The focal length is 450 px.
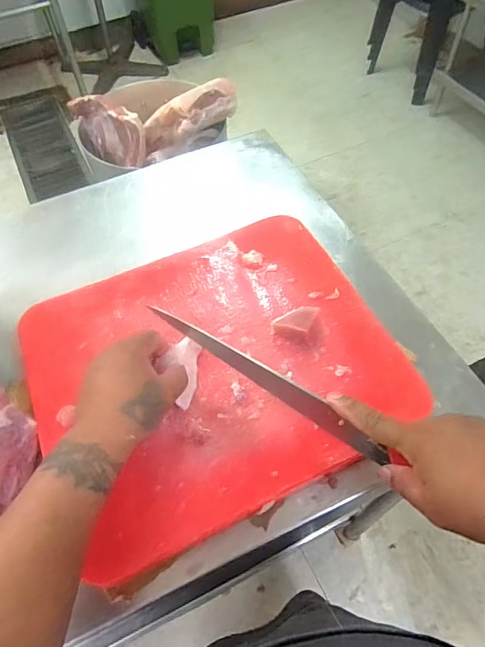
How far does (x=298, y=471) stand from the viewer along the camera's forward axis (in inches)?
17.39

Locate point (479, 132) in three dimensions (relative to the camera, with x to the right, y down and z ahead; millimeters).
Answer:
(1155, -931, 2235)

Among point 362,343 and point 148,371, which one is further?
point 362,343

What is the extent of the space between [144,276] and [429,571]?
3.931 feet

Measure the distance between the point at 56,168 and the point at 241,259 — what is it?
2.103 m

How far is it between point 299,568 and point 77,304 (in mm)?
1038

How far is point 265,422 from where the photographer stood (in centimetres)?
46.9

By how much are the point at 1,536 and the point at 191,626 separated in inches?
41.98

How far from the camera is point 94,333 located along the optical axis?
1.783 ft

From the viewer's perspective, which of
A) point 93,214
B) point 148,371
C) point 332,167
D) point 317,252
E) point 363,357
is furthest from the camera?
point 332,167

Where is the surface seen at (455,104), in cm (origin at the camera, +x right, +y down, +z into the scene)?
(105.1, -108.3, 227.0)

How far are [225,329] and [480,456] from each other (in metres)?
0.308

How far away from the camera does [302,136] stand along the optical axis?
2.380 meters

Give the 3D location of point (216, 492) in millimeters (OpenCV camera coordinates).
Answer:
(-25, 162, 434)

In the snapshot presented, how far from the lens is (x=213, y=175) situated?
75.3cm

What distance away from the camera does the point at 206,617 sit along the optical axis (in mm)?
1180

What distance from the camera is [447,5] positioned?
79.48 inches

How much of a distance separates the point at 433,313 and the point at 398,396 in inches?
46.03

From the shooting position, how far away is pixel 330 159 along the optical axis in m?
2.409

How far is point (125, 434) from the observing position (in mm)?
383

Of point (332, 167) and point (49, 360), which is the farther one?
point (332, 167)

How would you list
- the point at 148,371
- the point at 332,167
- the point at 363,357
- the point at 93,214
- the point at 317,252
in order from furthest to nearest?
the point at 332,167, the point at 93,214, the point at 317,252, the point at 363,357, the point at 148,371
